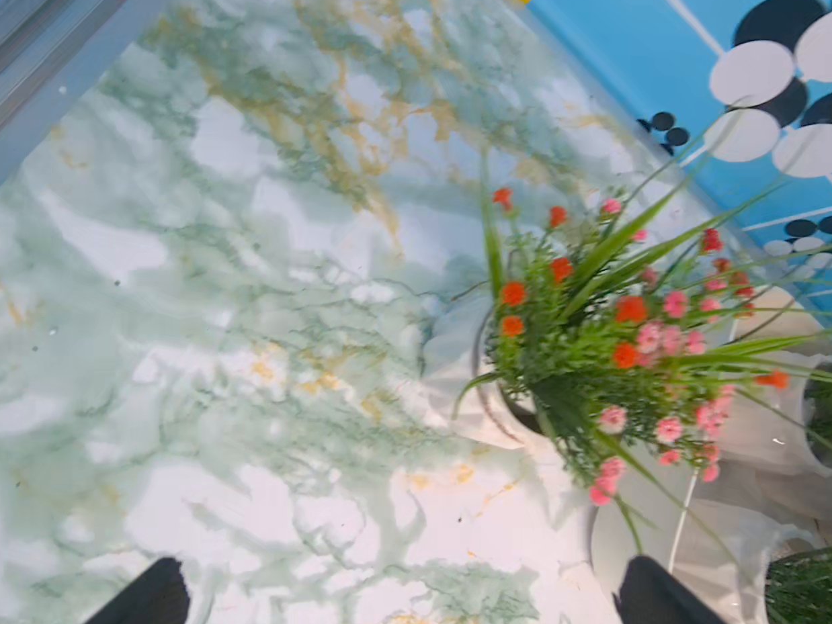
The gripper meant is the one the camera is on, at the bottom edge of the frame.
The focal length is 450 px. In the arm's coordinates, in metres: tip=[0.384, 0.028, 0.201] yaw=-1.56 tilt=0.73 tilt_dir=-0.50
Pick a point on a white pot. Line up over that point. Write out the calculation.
White pot: at (456, 360)
Going straight down, the gripper lands at: (266, 469)
Gap right in the picture ≈ 0.095 m
Gap up in the picture ≈ 0.058 m
Picture right, in the arm's axes = (cos(yaw), sin(yaw)) = (cos(-1.56), sin(-1.56)) = (0.011, -1.000)
Picture up, in the arm's axes = (-sin(yaw), cos(yaw)) = (1.000, 0.011)
Move = gap right × picture right + gap up × picture up = 0.095 × (0.011, -1.000) + 0.058 × (1.000, 0.011) = (0.059, -0.094) m
Target = tip + move = (0.384, 0.028) + (0.059, -0.094) = (0.443, -0.066) m
Length of the move = √(0.059² + (-0.094)²) = 0.111 m
Lined up to begin with (within 0.02 m)? 0.111 ≥ 0.02, so no
